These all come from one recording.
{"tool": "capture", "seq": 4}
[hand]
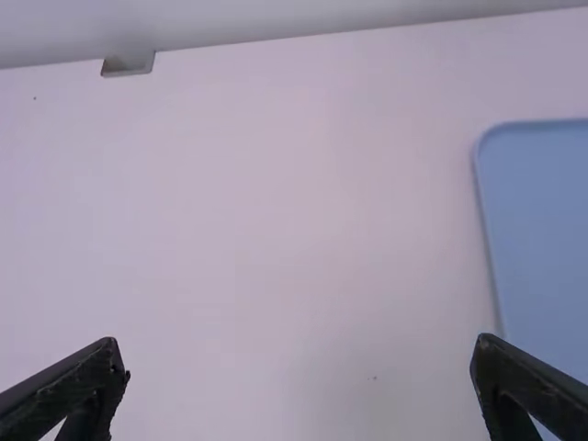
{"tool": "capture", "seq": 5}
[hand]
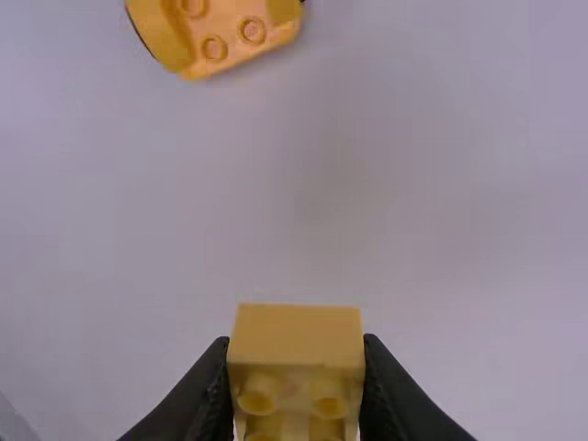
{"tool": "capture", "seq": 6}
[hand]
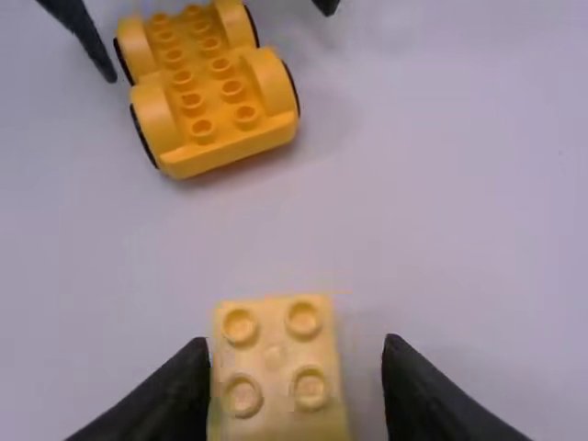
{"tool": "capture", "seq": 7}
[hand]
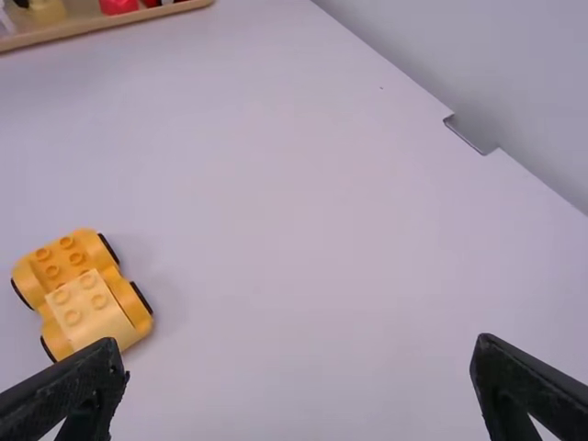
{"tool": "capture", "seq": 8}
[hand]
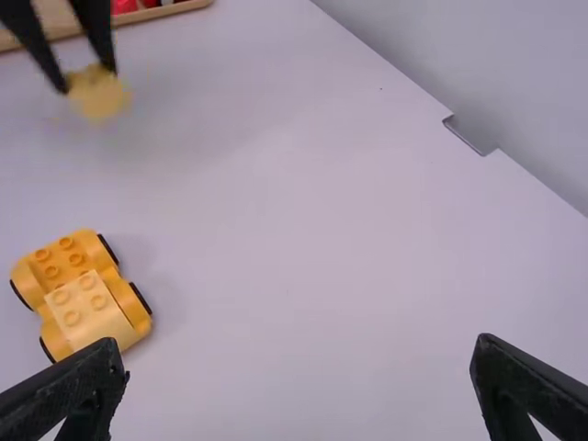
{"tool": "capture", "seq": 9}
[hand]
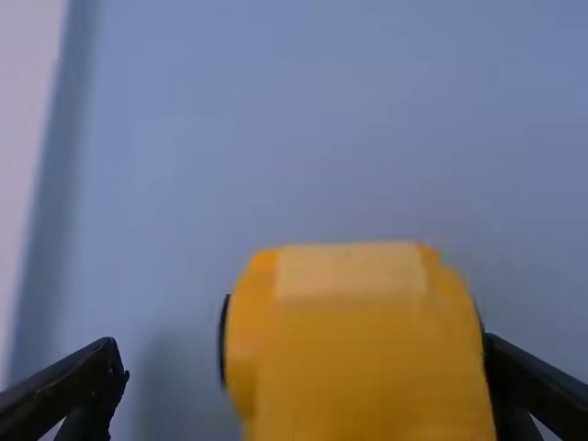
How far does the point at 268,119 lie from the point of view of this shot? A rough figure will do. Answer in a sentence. That's 138mm.
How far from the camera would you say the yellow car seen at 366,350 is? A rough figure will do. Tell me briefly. Estimated at 68mm.
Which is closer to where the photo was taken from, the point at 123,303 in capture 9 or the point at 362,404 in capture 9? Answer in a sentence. I'd say the point at 362,404 in capture 9.
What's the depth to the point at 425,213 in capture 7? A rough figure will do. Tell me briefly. Roughly 340mm from the viewpoint.
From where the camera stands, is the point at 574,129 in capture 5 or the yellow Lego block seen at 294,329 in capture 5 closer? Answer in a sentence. The yellow Lego block seen at 294,329 in capture 5 is nearer the lens.
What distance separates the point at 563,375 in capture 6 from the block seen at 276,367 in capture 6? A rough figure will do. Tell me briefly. Best guess: 81mm.
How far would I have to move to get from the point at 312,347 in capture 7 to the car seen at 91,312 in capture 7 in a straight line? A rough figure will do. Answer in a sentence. I get 145mm.
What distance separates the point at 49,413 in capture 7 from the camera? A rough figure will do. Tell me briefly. Somewhere near 69mm.
